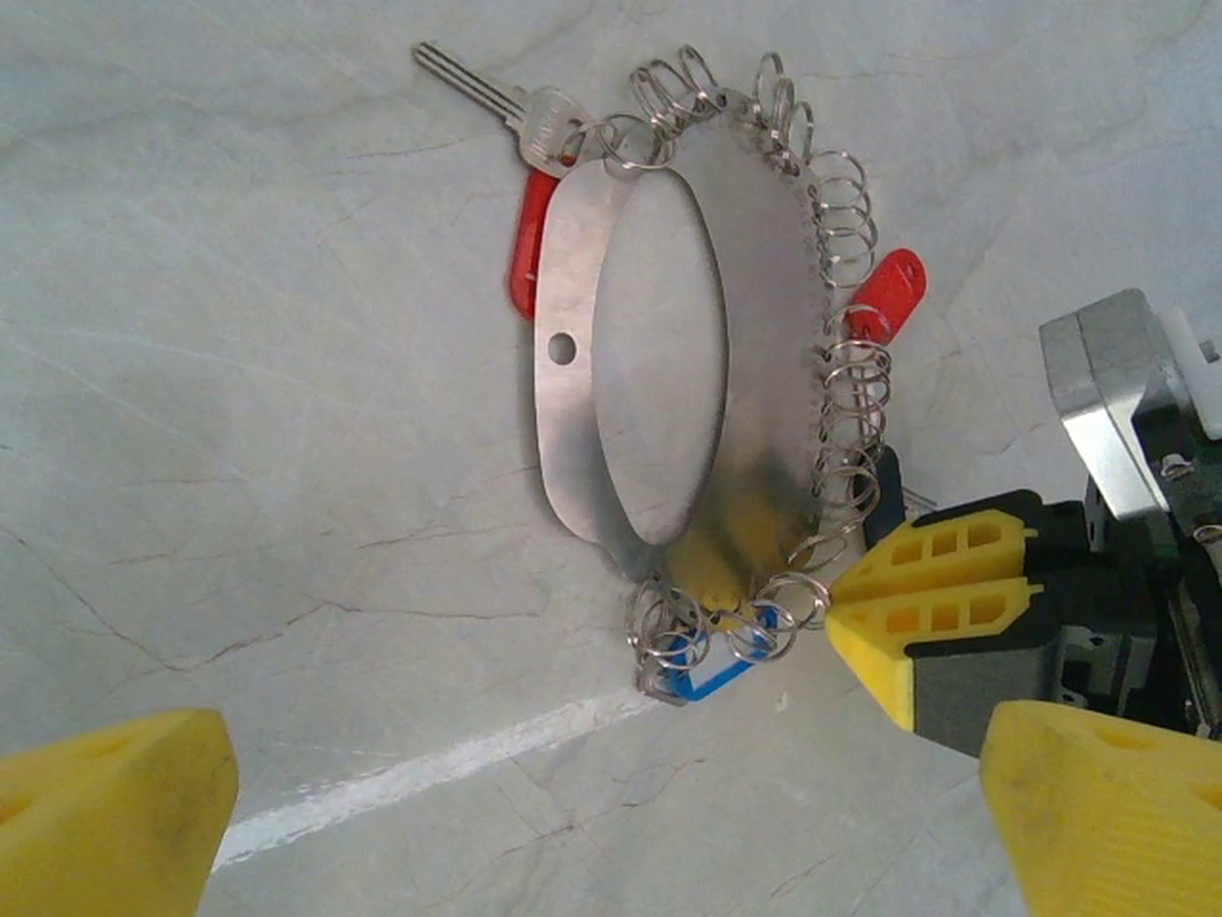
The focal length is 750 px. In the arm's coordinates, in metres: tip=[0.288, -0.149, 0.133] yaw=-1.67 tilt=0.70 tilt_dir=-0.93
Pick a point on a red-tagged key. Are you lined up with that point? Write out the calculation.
Red-tagged key: pixel (892, 291)
Where the gripper would land if lowered vertically: (367, 598)
Offset right in the image ≈ 0.189 m
Offset up in the image ≈ 0.096 m
Image right, in the arm's axes = (cos(yaw), sin(yaw)) = (cos(-1.67), sin(-1.67)) = (-0.099, -0.995)
Image up, in the arm's axes = (-sin(yaw), cos(yaw)) = (0.995, -0.099)
Move = offset right × image right + offset up × image up = 0.189 × (-0.099, -0.995) + 0.096 × (0.995, -0.099) = (0.077, -0.198) m
New position = tip + move = (0.288, -0.149) + (0.077, -0.198) = (0.365, -0.347) m
Distance to move = √(0.077² + (-0.198)²) = 0.212 m
Lined up (within 0.02 m)? 0.212 ≥ 0.02, so no
